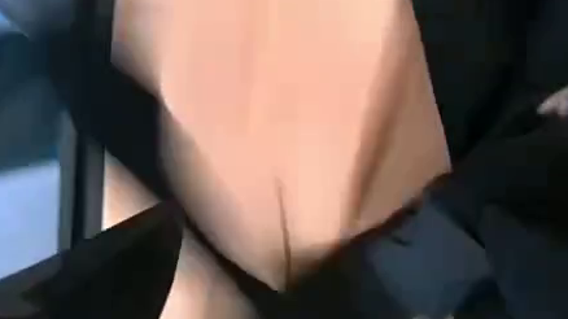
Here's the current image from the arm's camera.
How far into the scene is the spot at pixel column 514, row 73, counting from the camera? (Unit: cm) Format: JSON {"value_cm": 13.6}
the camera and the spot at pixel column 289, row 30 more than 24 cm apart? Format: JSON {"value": false}
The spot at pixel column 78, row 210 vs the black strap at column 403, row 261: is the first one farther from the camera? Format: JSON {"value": true}
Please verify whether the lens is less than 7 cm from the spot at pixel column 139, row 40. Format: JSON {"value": false}
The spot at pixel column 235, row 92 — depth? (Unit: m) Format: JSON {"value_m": 0.151}
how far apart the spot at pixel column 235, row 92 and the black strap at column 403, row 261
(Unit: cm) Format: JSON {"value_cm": 8.3}
